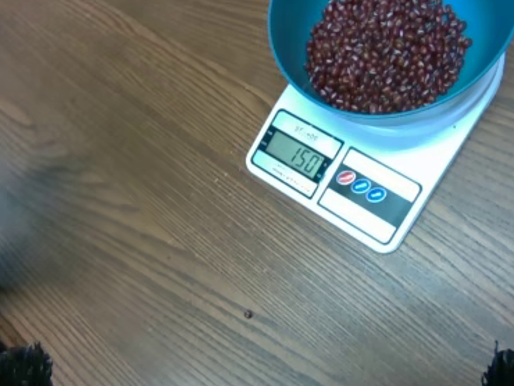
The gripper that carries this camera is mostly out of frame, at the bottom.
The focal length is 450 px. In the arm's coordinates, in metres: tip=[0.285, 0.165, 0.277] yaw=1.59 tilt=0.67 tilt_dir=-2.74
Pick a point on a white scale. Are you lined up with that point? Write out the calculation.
White scale: at (359, 170)
Where the gripper would land if lowered straight down: (372, 315)
Gap right in the picture ≈ -0.006 m
Gap up in the picture ≈ 0.116 m
Picture right, in the arm's axes = (cos(yaw), sin(yaw)) = (cos(1.59), sin(1.59)) = (-0.019, 1.000)
Picture up, in the arm's axes = (-sin(yaw), cos(yaw)) = (-1.000, -0.019)
Move = gap right × picture right + gap up × picture up = -0.006 × (-0.019, 1.000) + 0.116 × (-1.000, -0.019) = (-0.116, -0.008) m
Target = tip + move = (0.285, 0.165) + (-0.116, -0.008) = (0.169, 0.157) m
Distance to move = √((-0.116)² + (-0.008)²) = 0.116 m
Lined up (within 0.02 m)? 0.116 ≥ 0.02, so no
